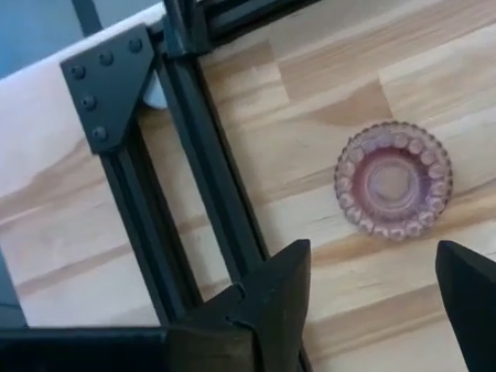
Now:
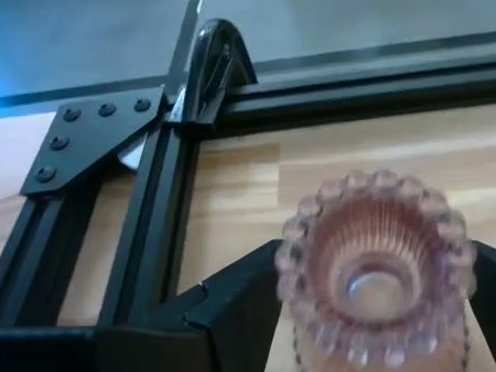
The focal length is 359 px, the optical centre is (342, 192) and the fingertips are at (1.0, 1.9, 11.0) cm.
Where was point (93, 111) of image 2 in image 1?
[94, 63]
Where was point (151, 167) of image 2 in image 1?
[178, 102]
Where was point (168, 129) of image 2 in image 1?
[170, 61]
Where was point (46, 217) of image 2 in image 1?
[125, 167]
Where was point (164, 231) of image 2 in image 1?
[217, 151]
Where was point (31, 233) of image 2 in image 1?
[124, 183]
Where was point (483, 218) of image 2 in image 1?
[456, 69]
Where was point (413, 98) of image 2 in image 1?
out of view
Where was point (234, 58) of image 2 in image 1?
out of view
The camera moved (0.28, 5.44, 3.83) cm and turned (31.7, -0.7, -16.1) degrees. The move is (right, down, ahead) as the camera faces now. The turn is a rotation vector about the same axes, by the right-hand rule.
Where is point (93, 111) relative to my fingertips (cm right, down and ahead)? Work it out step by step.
In image 1: (94, 63)
Lens distortion: small
With the camera's turn undone = (94, 63) rotated by (-31.7, 0.7, 16.1) degrees = (135, 208)
Parallax in y = 208 − 111 = 97 px
Pixels from centre = 208 − 192 = 16 px
Depth = (focal length × move down − pixels from centre × move ahead) / parallax = (359 × 5.44 − 16 × 3.83) / 97 = (1952.96 − 61.28) / 97 = 1891.68 / 97 = 19.5 cm
Right of the camera ≈ -13.8 cm
Down from the camera ≈ -4.5 cm
From the fingertips = (right, down, depth) − fingertips = (-13.8, -4.5, 19.5) − (1.0, 1.9, 11.0) = (-14.8, -6.4, 8.5) cm
Between the fingers? no
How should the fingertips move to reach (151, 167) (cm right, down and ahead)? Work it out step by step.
In image 1: (178, 102)
Lens distortion: small
With the camera's turn undone = (178, 102) rotated by (-31.7, 0.7, 16.1) degrees = (189, 261)
Parallax in y = 261 − 167 = 94 px
Pixels from centre = 261 − 192 = 69 px
Depth = (focal length × move down − pixels from centre × move ahead) / parallax = (359 × 5.44 − 69 × 3.83) / 94 = (1952.96 − 264.27) / 94 = 1688.69 / 94 = 18.0 cm
Right of the camera = (x − centre x) × depth / focal length = (151 − 342) × 18.0 / 359 = -9.6 cm
Down from the camera = (y − centre y) × depth / focal length = (167 − 192) × 18.0 / 359 = -1.3 cm
From the fingertips = (right, down, depth) − fingertips = (-9.6, -1.3, 18.0) − (1.0, 1.9, 11.0) = (-10.6, -3.2, 7.0) cm
Between the fingers? no
